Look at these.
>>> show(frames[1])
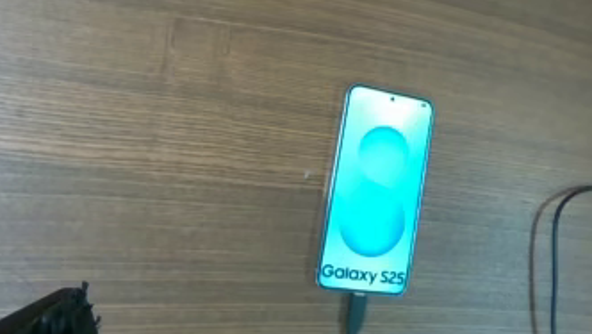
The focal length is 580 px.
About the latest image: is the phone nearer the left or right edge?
right
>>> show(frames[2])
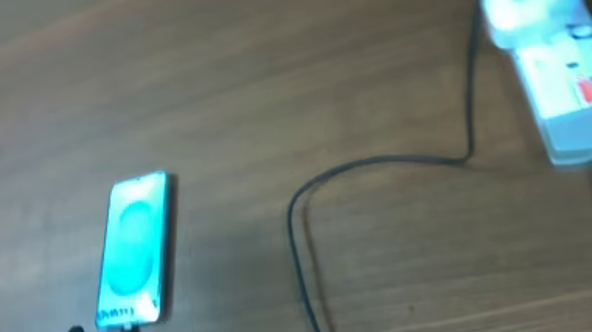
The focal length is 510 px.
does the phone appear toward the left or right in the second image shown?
left
